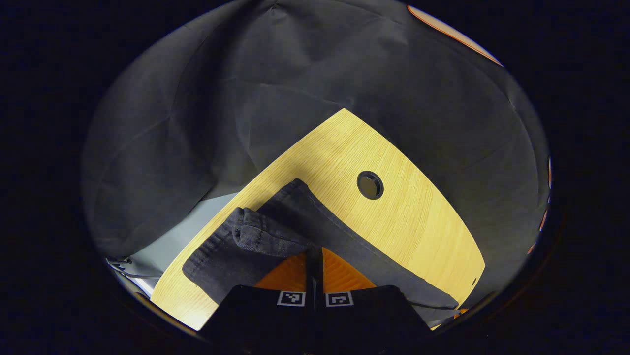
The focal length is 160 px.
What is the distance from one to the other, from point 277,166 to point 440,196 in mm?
367

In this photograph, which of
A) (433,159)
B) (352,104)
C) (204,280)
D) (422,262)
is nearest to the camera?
(204,280)

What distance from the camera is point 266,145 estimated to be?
0.579 meters

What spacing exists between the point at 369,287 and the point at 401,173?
0.870ft

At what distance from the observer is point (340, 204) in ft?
0.696

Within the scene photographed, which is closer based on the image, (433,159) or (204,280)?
(204,280)

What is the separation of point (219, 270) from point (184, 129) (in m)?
0.444

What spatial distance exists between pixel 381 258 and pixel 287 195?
17.2 cm

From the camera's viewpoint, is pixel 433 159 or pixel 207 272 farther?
pixel 433 159

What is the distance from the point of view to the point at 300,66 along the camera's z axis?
1.097 feet

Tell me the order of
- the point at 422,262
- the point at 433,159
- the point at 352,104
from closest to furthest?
the point at 422,262, the point at 433,159, the point at 352,104

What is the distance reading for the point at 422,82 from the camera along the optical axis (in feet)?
0.730

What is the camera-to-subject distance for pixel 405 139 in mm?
349

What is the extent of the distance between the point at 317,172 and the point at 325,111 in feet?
1.017

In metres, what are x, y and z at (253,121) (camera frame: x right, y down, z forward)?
(-0.212, -0.236, 0.491)

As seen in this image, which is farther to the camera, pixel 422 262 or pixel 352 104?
pixel 352 104

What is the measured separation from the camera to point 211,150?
0.519 meters

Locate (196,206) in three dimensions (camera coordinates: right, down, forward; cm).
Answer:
(-66.4, 17.1, 70.3)

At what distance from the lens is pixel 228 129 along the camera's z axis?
1.602ft

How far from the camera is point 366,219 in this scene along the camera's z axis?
0.213 m

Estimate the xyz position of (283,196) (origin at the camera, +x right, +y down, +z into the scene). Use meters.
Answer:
(-0.038, 0.024, 0.192)

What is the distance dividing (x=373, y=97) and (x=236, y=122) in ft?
1.488

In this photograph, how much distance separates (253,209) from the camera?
0.177 m
